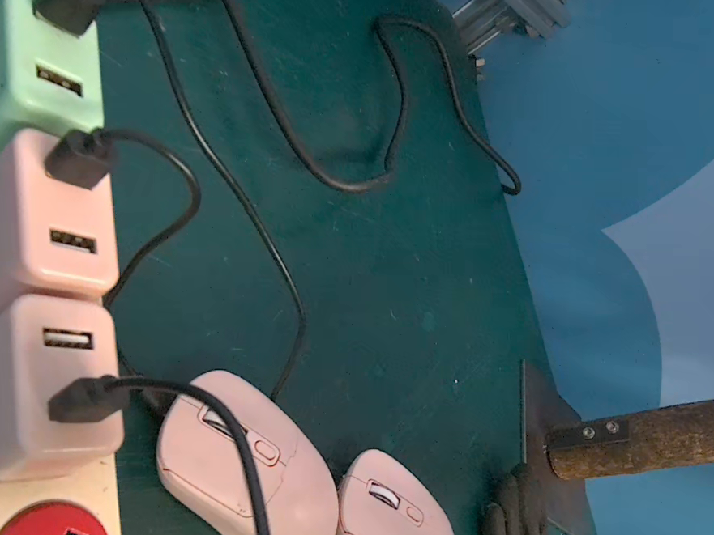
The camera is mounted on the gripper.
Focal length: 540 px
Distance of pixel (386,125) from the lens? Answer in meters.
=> 0.454 meters.
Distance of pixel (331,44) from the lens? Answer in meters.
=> 0.425 meters.
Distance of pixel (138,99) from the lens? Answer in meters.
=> 0.275 meters.
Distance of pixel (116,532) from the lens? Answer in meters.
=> 0.171 meters.
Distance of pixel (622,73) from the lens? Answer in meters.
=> 0.592 meters.
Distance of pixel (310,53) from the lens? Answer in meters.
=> 0.401 meters.
